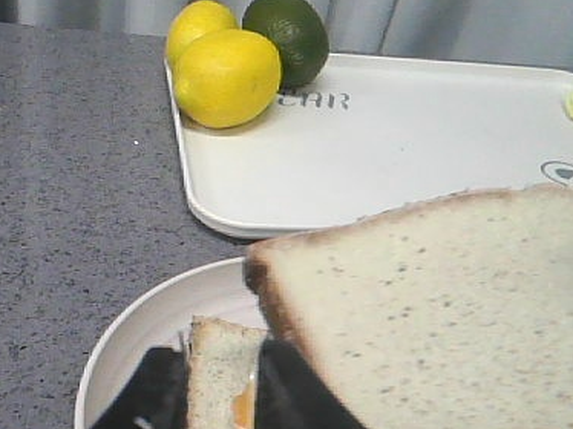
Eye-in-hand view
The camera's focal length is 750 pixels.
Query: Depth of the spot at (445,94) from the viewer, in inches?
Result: Around 24.8 in.
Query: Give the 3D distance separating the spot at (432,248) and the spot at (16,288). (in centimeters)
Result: Around 19.9 cm.
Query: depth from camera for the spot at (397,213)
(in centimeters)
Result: Around 27.1 cm.
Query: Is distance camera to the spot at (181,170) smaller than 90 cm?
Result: Yes.
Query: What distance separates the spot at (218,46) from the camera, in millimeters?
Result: Around 489 mm.
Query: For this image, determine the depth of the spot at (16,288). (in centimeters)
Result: Around 34.7 cm.
